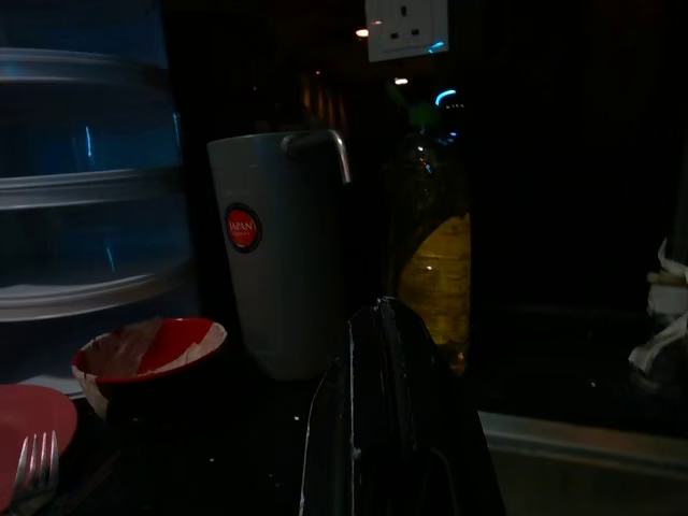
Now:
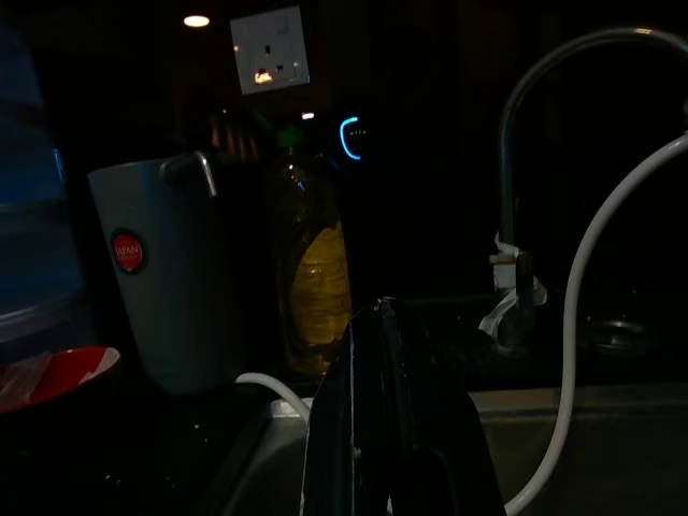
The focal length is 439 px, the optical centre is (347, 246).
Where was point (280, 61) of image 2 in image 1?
[415, 25]
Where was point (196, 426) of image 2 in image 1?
[296, 417]
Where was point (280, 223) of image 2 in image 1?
[399, 209]
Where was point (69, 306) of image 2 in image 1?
[179, 275]
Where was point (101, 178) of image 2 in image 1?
[221, 149]
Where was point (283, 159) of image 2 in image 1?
[411, 139]
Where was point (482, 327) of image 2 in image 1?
[632, 359]
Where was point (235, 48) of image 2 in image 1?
[367, 10]
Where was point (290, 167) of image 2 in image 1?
[420, 148]
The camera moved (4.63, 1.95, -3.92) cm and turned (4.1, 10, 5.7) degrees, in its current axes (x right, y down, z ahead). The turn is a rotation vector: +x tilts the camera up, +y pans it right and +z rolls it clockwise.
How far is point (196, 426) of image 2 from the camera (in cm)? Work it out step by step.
In image 1: (296, 417)
Lens distortion: small
Without the rotation = (296, 417) rotated by (-4.1, -10, -5.7) degrees = (233, 469)
Parallax in y = 469 - 426 = 43 px
Pixels from centre = 469 - 246 = 223 px
Depth = (focal length × move down - pixels from centre × move ahead) / parallax = (439 × 1.95 - 223 × (-3.92)) / 43 = (856.05 - (-874.16)) / 43 = 1730.21 / 43 = 40.2 cm
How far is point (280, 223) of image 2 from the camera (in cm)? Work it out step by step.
In image 1: (399, 209)
Lens distortion: small
Without the rotation = (399, 209) rotated by (-4.1, -10, -5.7) degrees = (320, 239)
Parallax in x = 320 - 280 = 40 px
Pixels from centre = 320 - 347 = -27 px
Depth = (focal length × move right - pixels from centre × move ahead) / parallax = (439 × 4.63 - (-27) × (-3.92)) / 40 = (2032.57 - 105.84) / 40 = 1926.73 / 40 = 48.2 cm
